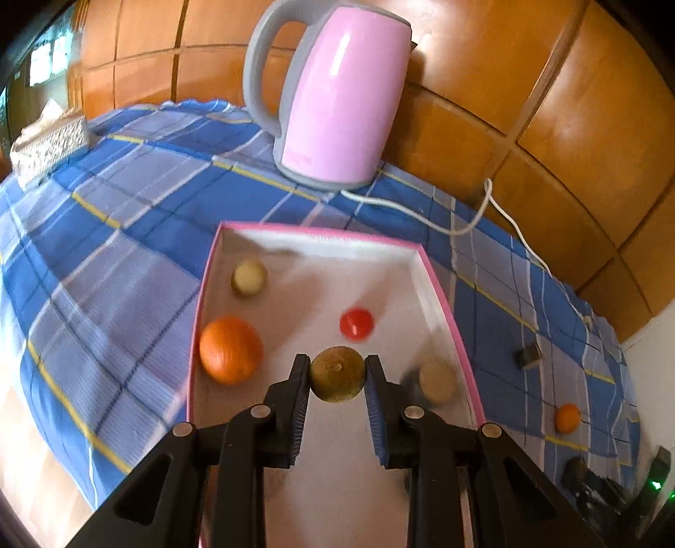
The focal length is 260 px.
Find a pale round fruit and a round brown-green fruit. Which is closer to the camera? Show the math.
Pale round fruit: at (249, 277), depth ~ 17.7 cm
Round brown-green fruit: at (338, 373), depth ~ 10.1 cm
Depths: 10.1 < 17.7
Closer to the camera: round brown-green fruit
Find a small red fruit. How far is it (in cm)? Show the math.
Position in the image: (357, 323)
Opposite edges: (344, 336), (369, 311)
Span in the image = sqrt((369 - 344)**2 + (336 - 311)**2) = 35 px
Actual span ~ 2.5 cm
Depth = focal length * actual span / span in the image = 260 * 2.5 / 35 = 18.6 cm
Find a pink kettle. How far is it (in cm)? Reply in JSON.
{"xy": [338, 93], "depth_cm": 21.0}
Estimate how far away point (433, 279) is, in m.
0.221
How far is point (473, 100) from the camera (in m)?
0.292
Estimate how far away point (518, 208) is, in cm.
38.9
